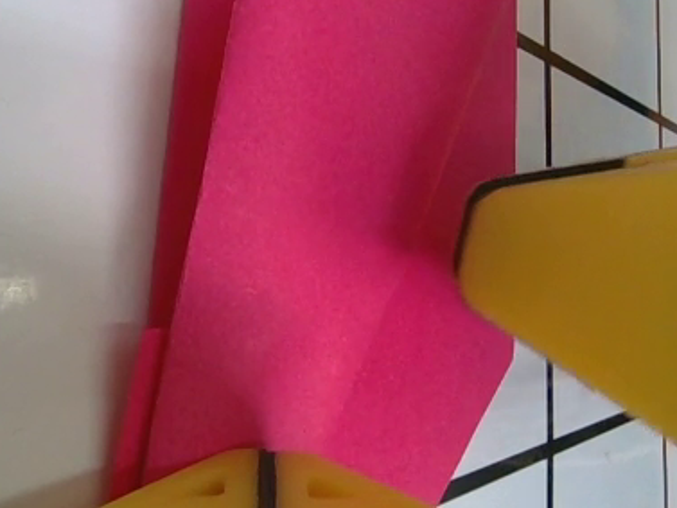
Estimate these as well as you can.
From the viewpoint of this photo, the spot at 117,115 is 3.3 inches away.
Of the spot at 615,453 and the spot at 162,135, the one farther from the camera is the spot at 615,453.
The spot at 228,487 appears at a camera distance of 3.1 inches.
